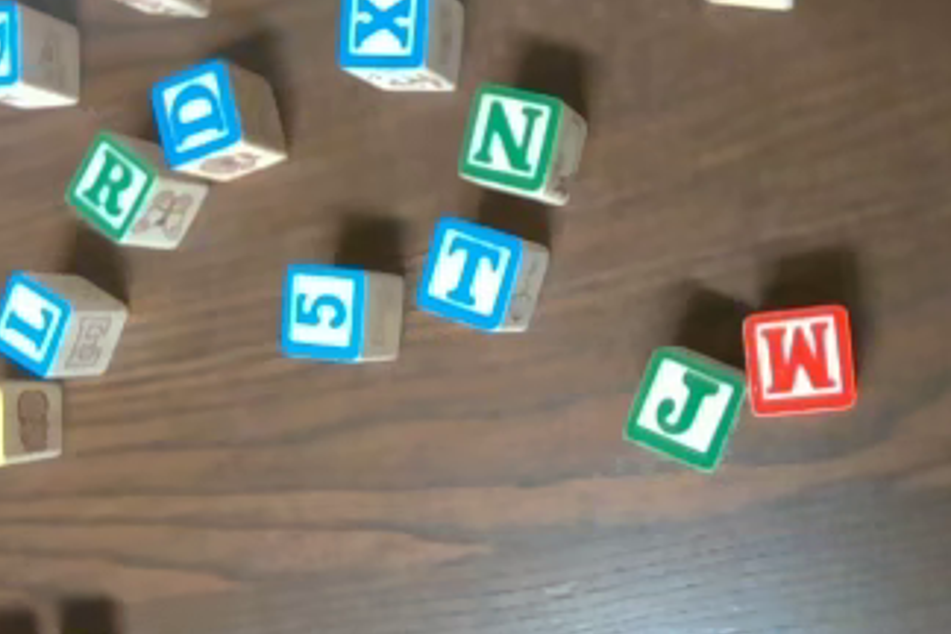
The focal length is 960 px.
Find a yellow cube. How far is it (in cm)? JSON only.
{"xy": [1, 418], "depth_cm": 35.6}
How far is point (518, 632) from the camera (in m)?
0.340
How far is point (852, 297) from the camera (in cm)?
30.3
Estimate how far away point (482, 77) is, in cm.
32.9
